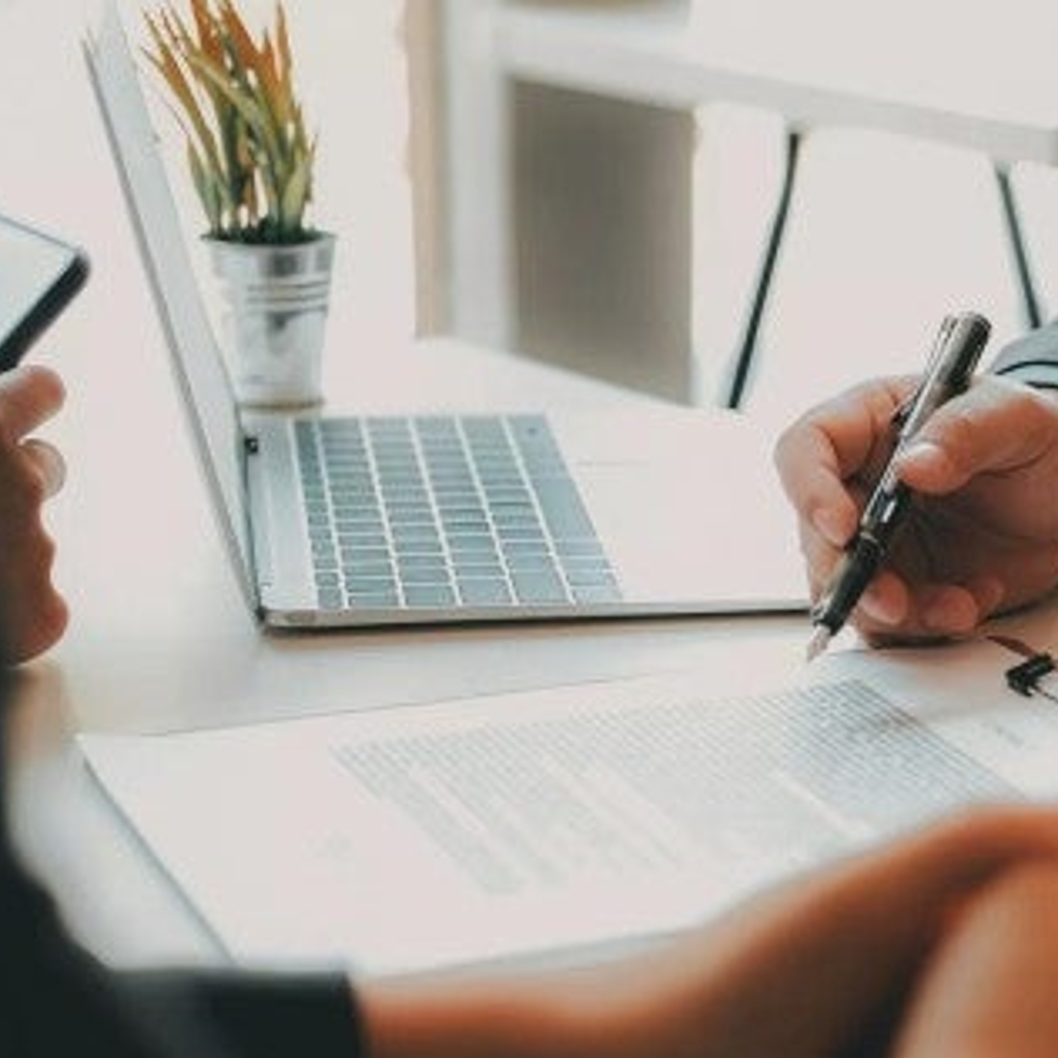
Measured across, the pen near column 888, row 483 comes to 1.0 cm.
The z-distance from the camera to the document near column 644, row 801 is 98.2 cm.
